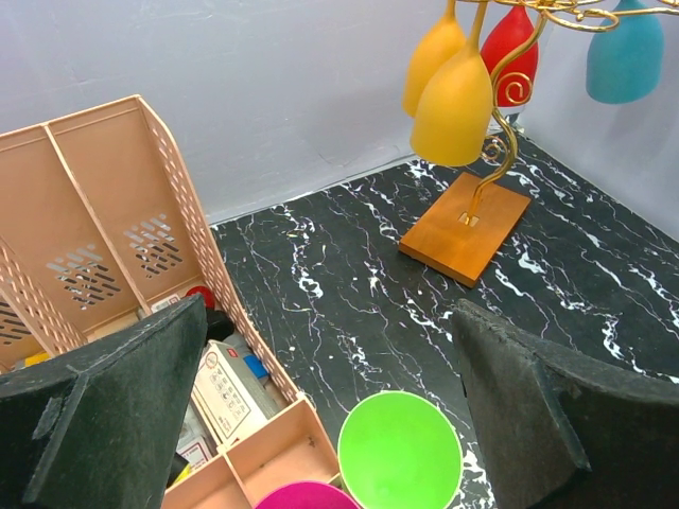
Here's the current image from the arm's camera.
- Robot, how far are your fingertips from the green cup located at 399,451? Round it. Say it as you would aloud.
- Twenty-three centimetres.
